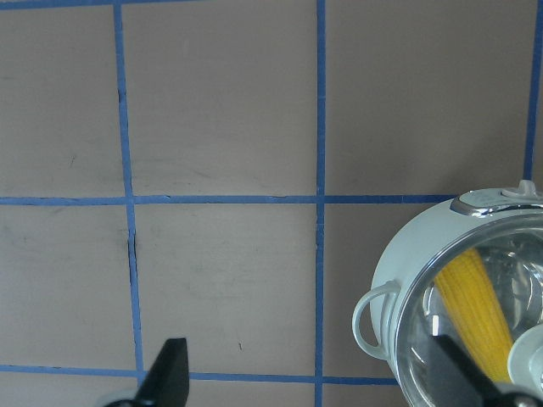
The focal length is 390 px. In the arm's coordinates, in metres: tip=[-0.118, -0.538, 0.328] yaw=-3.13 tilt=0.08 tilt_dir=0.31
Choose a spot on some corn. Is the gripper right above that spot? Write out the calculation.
Corn: pixel (464, 286)
Going straight down, the gripper lands at: (305, 217)
Gap right in the picture ≈ 0.154 m
Gap up in the picture ≈ -0.053 m
Picture right, in the arm's axes = (cos(yaw), sin(yaw)) = (cos(-3.13), sin(-3.13)) = (-1.000, -0.012)
Picture up, in the arm's axes = (-sin(yaw), cos(yaw)) = (0.012, -1.000)
Move = gap right * picture right + gap up * picture up = 0.154 * (-1.000, -0.012) + (-0.053) * (0.012, -1.000) = (-0.155, 0.051) m
Target = tip + move = (-0.118, -0.538) + (-0.155, 0.051) = (-0.273, -0.487) m
Distance to move = sqrt((-0.155)^2 + 0.051^2) = 0.163 m
Lined up (within 0.02 m)? 0.163 >= 0.02, so no
